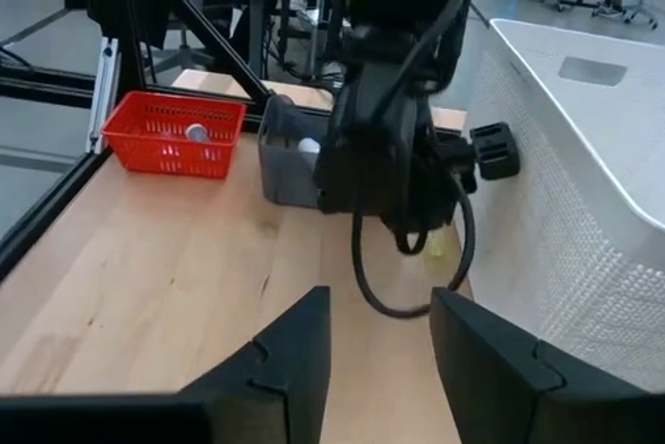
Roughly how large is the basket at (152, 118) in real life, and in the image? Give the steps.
Physical size ≈ 15.2 cm
Edge pixels: (104, 127), (235, 141)
Apparent size = sqrt((235 - 104)^2 + (141 - 127)^2) = 132 px
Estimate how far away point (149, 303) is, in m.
0.378
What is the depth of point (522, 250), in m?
0.331
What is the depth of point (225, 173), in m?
0.519
